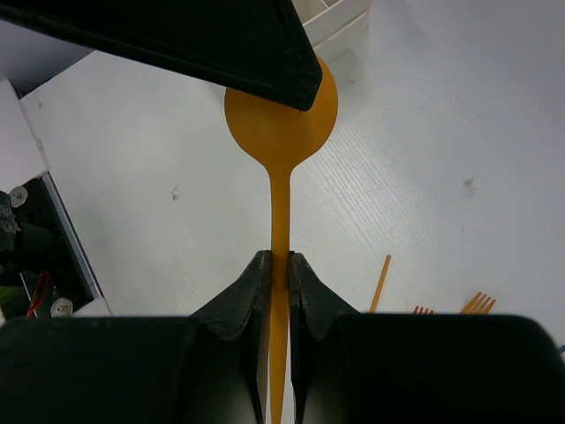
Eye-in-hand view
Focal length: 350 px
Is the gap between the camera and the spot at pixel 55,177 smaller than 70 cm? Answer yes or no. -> yes
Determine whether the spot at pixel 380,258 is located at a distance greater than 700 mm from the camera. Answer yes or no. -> no
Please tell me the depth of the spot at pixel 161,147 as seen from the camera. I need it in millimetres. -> about 467 mm
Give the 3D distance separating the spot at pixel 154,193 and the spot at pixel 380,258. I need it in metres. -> about 0.293 m
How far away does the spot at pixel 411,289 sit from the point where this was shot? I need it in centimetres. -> about 37.7 cm
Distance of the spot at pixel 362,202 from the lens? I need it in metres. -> about 0.408 m
